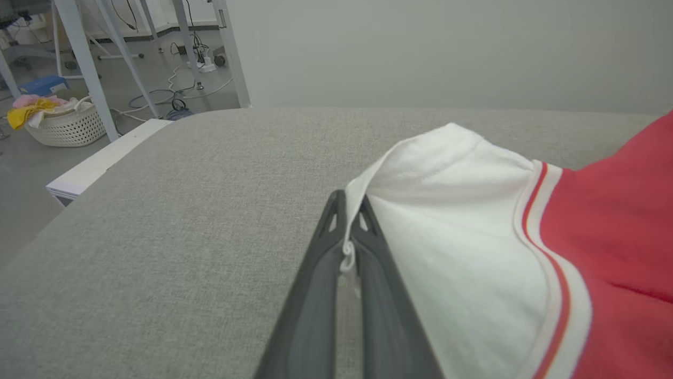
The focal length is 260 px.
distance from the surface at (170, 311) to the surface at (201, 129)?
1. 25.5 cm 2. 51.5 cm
1
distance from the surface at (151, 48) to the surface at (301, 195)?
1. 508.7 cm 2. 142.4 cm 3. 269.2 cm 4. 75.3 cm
3
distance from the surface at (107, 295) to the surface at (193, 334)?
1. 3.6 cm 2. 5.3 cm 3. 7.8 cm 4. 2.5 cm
3
